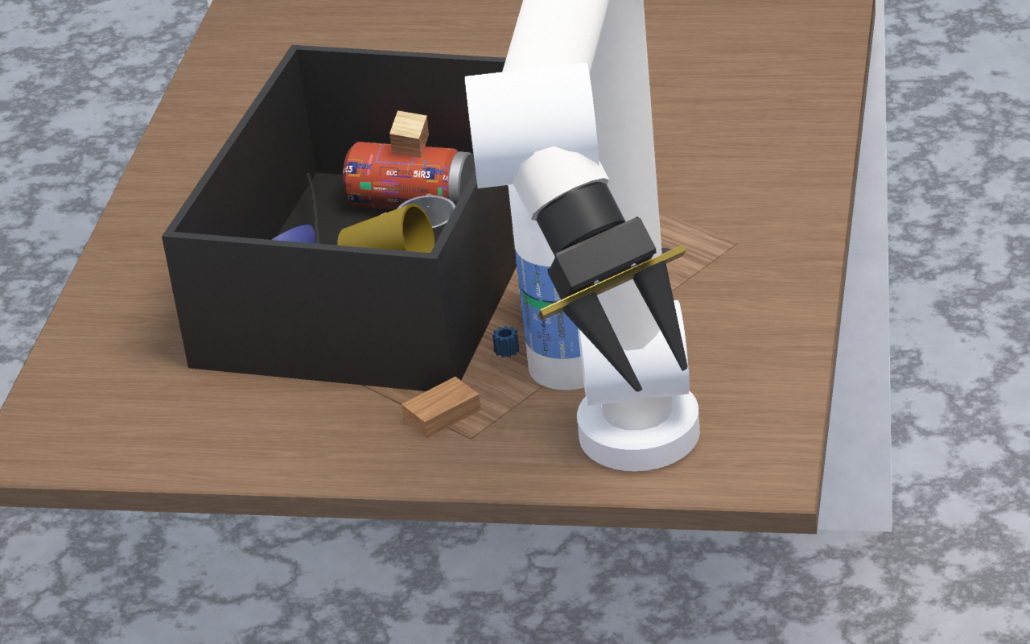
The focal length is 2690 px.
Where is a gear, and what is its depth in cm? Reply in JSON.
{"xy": [505, 341], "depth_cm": 283.3}
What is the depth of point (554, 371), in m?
2.776
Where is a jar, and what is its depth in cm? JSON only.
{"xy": [403, 175], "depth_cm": 304.1}
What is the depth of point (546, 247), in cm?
268.6
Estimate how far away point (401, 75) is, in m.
3.063
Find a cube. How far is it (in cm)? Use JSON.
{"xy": [409, 134], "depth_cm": 302.0}
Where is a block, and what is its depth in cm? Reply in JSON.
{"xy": [441, 406], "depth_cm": 274.8}
